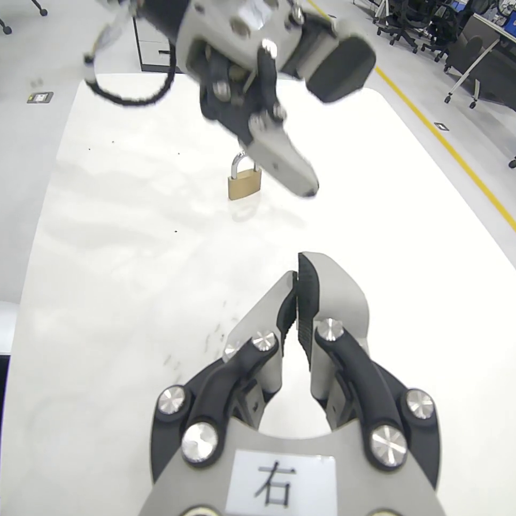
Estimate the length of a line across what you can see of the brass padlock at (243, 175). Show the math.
True size ≈ 3.9 cm
Edges: (231, 175), (261, 175)
Size in pixels = 261 - 231 = 30 px
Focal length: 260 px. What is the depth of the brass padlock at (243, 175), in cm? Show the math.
Distance from the camera = focal length × true size / size in pixels = 260 × 3.9 / 30 = 33.8 cm
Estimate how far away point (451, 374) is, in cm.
24.9
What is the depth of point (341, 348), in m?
0.08
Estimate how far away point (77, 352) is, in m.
0.20
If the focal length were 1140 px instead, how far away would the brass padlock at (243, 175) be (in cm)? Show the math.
Distance from the camera = focal length × true size / size in pixels = 1140 × 3.9 / 30 = 148.2 cm
